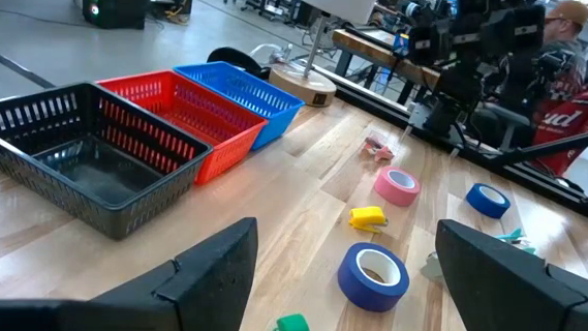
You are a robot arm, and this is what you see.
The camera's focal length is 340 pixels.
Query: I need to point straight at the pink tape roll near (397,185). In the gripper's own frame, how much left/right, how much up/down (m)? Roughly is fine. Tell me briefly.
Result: Move 0.10 meters to the right and 0.11 meters down.
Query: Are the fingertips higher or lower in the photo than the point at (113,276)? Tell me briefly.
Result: The fingertips are higher in the photo.
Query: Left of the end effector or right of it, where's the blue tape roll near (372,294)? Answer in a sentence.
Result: The blue tape roll near (372,294) lies to the gripper's right.
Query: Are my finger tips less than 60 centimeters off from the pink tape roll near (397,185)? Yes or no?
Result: Yes
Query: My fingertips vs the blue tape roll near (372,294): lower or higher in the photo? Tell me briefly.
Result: In the photo, the fingertips appear higher than the blue tape roll near (372,294).
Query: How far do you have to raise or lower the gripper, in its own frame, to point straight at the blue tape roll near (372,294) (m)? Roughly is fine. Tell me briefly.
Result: You'd move 0.13 meters down.
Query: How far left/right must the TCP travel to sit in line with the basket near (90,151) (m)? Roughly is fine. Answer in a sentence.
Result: Lining my fingers up with the basket near (90,151) takes a sideways move of 0.24 meters to the left.
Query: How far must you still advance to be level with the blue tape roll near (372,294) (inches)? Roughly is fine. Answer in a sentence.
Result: Ignoring sideways offset, the blue tape roll near (372,294) is ahead of the fingertips along the gripper's axis by 5 inches.
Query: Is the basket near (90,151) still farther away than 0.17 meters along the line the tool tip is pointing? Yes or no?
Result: Yes
